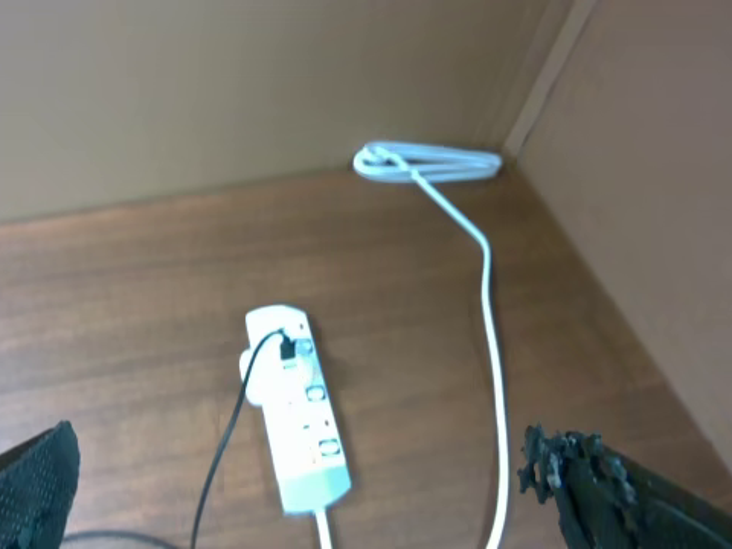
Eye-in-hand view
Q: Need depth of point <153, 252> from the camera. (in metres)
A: 0.58 m.
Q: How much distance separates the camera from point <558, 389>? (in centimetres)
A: 56 cm.
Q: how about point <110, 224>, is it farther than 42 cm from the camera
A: Yes.
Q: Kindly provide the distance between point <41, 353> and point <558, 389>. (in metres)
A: 0.56 m.
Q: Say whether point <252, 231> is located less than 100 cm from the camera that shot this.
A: Yes.
